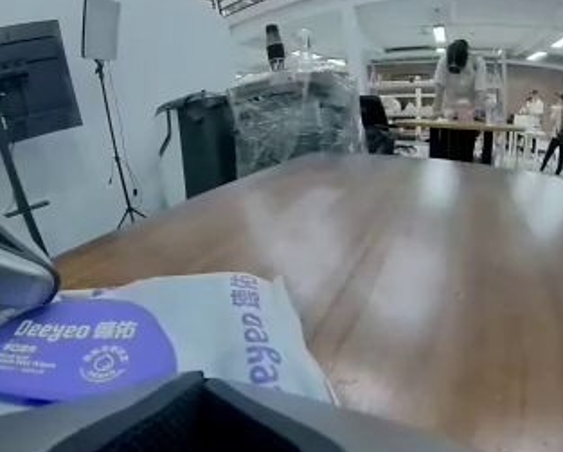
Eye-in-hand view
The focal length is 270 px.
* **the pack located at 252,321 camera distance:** 12.4 centimeters.
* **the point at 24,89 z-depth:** 91.6 centimeters.
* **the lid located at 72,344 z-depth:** 9.9 centimeters.
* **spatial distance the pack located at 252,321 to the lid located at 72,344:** 9.1 centimeters.
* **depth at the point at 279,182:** 46.5 centimeters.
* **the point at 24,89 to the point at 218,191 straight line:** 143.3 centimeters.
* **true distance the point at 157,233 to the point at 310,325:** 21.8 centimeters.
